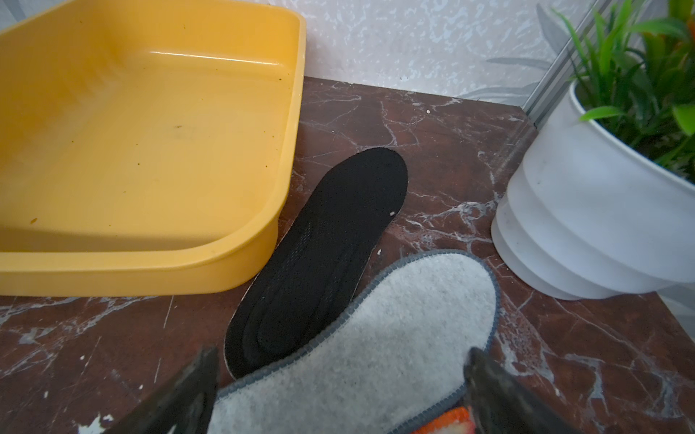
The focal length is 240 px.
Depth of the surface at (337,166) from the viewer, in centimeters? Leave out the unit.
24.5
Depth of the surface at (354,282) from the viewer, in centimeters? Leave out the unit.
17.5
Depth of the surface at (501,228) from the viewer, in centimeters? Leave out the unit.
21.2
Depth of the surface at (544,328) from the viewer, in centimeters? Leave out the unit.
18.4
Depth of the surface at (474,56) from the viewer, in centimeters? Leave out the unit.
37.9
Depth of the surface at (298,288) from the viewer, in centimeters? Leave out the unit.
16.9
